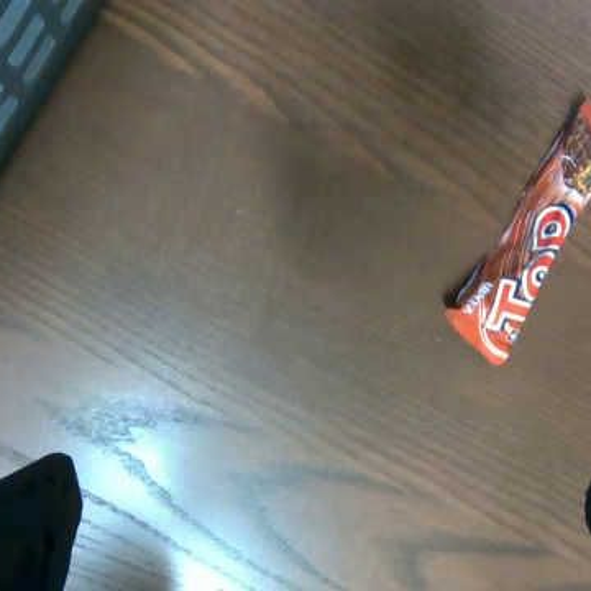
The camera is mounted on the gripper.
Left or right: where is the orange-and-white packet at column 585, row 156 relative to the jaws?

Right.

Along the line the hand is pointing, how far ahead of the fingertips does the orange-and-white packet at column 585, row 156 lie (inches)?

11.5 in.

